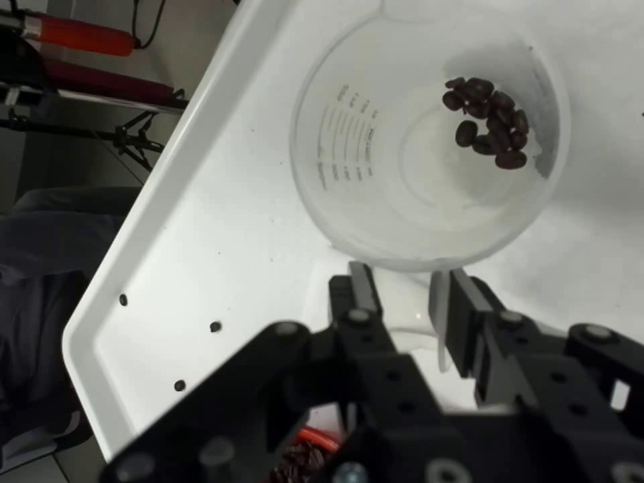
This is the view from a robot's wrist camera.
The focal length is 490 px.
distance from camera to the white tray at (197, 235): 38.1 centimetres
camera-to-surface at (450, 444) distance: 7.8 centimetres
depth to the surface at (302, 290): 31.8 centimetres
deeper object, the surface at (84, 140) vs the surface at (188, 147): The surface at (84, 140)
